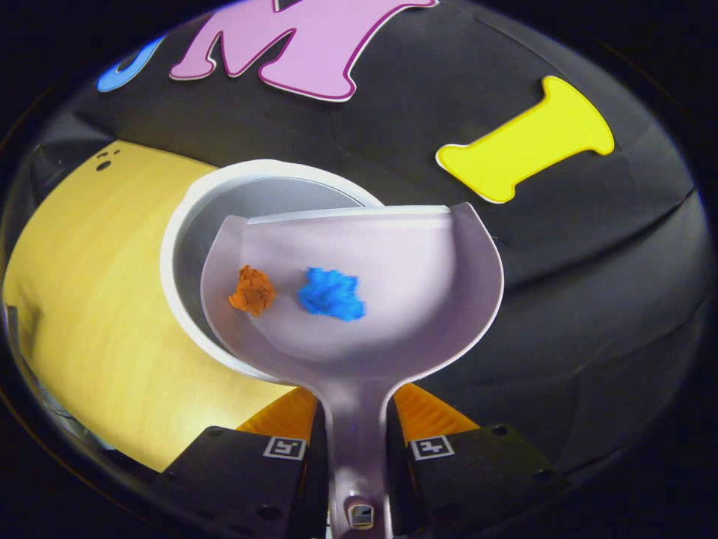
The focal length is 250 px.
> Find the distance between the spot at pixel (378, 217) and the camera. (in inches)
6.6 inches
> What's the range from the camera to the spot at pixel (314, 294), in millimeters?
154 millimeters
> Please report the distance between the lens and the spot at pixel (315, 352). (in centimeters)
14.2 centimeters
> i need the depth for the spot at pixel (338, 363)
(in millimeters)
136 millimeters
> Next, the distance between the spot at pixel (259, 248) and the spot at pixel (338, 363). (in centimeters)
10.8 centimeters
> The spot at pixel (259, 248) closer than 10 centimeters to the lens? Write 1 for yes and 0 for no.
0
